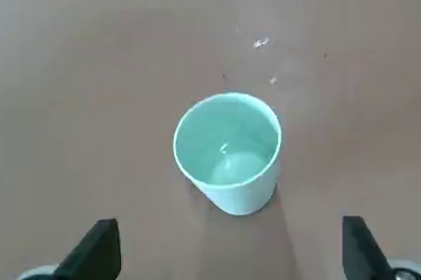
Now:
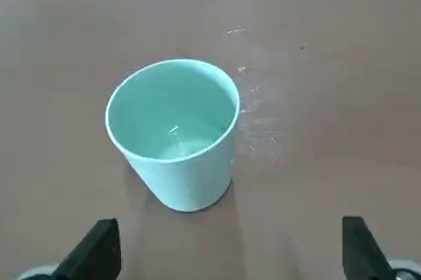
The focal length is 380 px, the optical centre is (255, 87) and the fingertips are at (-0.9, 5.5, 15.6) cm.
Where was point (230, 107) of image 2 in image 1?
[272, 132]
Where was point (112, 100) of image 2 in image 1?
[177, 134]
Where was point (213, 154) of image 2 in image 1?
[264, 177]
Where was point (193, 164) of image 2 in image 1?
[249, 186]
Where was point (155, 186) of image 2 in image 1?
[218, 201]
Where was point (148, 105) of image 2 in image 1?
[204, 132]
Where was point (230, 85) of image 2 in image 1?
[270, 115]
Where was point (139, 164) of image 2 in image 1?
[206, 189]
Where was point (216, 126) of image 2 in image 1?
[259, 142]
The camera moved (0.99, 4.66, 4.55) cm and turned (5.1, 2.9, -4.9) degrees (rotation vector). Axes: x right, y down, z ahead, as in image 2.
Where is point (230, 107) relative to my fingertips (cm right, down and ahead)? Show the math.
Match in image 1: (272, 132)
Lens distortion: small
Without the rotation = (272, 132) rotated by (-5.1, -2.9, 4.9) degrees = (247, 167)
Disparity in y = 167 - 107 = 60 px
Pixels from centre = 167 - 87 = 80 px
Depth = (focal length * move down - pixels from centre * move ahead) / disparity = (380 * 4.66 - 80 * 4.55) / 60 = (1770.8 - 364) / 60 = 1406.8 / 60 = 23.4 cm
Right of the camera = (x - centre x) * depth / focal length = (230 - 255) * 23.4 / 380 = -1.5 cm
Down from the camera = (y - centre y) * depth / focal length = (107 - 87) * 23.4 / 380 = 1.2 cm
Offset = (right, down, depth) - fingertips = (-1.5, 1.2, 23.4) - (-0.9, 5.5, 15.6) = (-0.6, -4.3, 7.8) cm
Would closing now pinch that exact spot? no
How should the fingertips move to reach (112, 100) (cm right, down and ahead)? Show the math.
Match in image 1: (177, 134)
Lens distortion: small
Without the rotation = (177, 134) rotated by (-5.1, -2.9, 4.9) degrees = (150, 162)
Disparity in y = 162 - 100 = 62 px
Pixels from centre = 162 - 87 = 75 px
Depth = (focal length * move down - pixels from centre * move ahead) / disparity = (380 * 4.66 - 75 * 4.55) / 62 = (1770.8 - 341.25) / 62 = 1429.55 / 62 = 23.1 cm
Right of the camera = (x - centre x) * depth / focal length = (112 - 255) * 23.1 / 380 = -8.7 cm
Down from the camera = (y - centre y) * depth / focal length = (100 - 87) * 23.1 / 380 = 0.8 cm
Offset = (right, down, depth) - fingertips = (-8.7, 0.8, 23.1) - (-0.9, 5.5, 15.6) = (-7.8, -4.7, 7.5) cm
Would closing now pinch that exact spot? no
